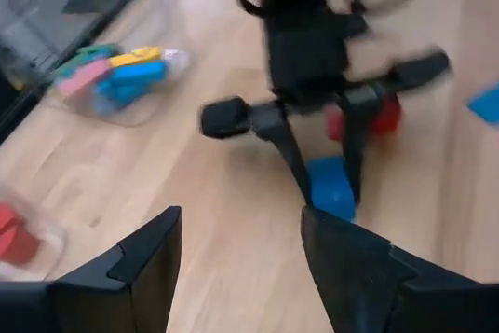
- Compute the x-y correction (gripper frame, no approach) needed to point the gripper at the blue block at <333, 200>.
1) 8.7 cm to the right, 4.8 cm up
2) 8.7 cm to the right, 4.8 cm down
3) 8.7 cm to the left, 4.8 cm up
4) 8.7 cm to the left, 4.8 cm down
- 2)
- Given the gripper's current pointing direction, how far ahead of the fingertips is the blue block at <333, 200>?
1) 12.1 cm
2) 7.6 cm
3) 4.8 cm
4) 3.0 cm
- 1)
